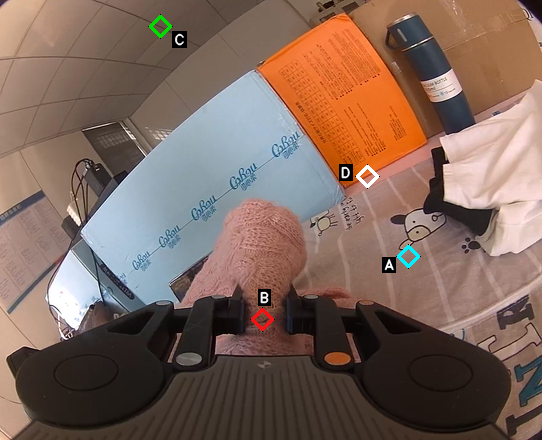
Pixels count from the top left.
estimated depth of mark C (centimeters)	208
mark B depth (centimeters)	11
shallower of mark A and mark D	mark A
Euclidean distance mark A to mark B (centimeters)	19
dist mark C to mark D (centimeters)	308
